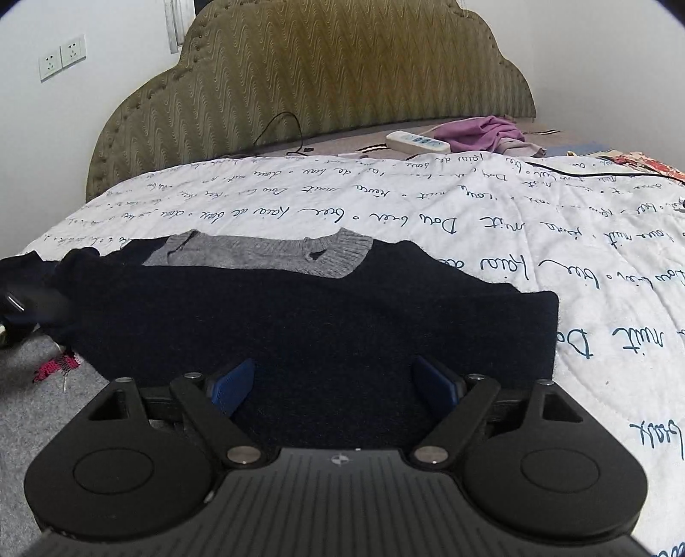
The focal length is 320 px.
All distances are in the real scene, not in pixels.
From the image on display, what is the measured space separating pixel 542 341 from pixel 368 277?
0.360 ft

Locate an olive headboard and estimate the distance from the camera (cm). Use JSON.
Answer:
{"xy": [326, 82], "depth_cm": 88.6}

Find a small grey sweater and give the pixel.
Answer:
(39, 411)

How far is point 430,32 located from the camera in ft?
3.138

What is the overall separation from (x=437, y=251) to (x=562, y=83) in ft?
6.591

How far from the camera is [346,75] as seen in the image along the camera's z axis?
2.968 feet

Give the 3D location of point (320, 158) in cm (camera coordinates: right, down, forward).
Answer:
(-2.7, -20.9, 47.9)

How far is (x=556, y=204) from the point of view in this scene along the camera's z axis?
0.269m

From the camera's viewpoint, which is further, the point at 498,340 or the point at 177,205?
the point at 177,205

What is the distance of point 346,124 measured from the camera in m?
1.002

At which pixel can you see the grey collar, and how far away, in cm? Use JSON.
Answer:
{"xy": [266, 253], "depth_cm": 24.3}

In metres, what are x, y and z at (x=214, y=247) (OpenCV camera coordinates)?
(-0.107, -0.037, 0.264)

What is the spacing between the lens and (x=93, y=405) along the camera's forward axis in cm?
6.4

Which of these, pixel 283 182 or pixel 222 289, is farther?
pixel 283 182

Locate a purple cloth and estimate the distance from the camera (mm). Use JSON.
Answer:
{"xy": [484, 133], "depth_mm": 637}

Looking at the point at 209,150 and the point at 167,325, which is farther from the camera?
the point at 209,150

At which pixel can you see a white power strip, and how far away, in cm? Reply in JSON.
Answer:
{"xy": [418, 142], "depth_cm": 64.9}

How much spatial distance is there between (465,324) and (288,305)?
0.084m

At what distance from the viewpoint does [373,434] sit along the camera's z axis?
0.104 meters

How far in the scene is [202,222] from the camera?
326mm

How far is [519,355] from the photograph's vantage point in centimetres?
11.6

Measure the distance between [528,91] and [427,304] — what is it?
211.1 centimetres
